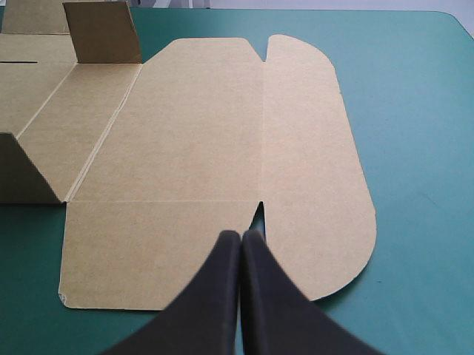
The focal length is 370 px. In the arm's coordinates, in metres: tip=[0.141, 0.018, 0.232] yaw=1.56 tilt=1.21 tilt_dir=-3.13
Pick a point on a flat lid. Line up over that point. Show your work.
Flat lid: pixel (222, 134)
Going straight down, the gripper lands: below the image
Error right in the image ≈ -0.025 m
Error up in the image ≈ 0.266 m
Image right, in the arm's axes = (cos(yaw), sin(yaw)) = (cos(1.56), sin(1.56)) = (0.011, 1.000)
Image up, in the arm's axes = (-sin(yaw), cos(yaw)) = (-1.000, 0.011)
Move = error right × image right + error up × image up = -0.025 × (0.011, 1.000) + 0.266 × (-1.000, 0.011) = (-0.266, -0.022) m
Target = tip + move = (0.141, 0.018) + (-0.266, -0.022) = (-0.125, -0.004) m
Length of the move = √((-0.266)² + (-0.022)²) = 0.267 m
Lined up before the move (within 0.02 m)? 0.267 ≥ 0.02, so no
